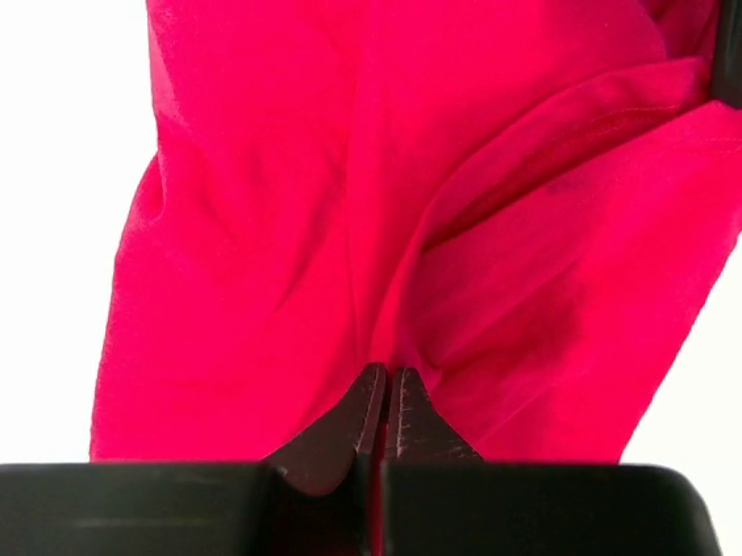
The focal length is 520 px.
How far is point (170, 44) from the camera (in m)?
0.141
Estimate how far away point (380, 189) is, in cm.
16.2
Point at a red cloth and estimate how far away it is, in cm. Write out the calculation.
Position in the image: (497, 197)
Edge pixels: (126, 229), (740, 230)
Size in the image = √((740 − 126)² + (230 − 229)²) = 614 px
Physical size ≈ 20.5 cm
Depth = focal length × physical size / size in the image = 520 × 20.5 / 614 = 17.4 cm
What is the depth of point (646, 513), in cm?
3.2
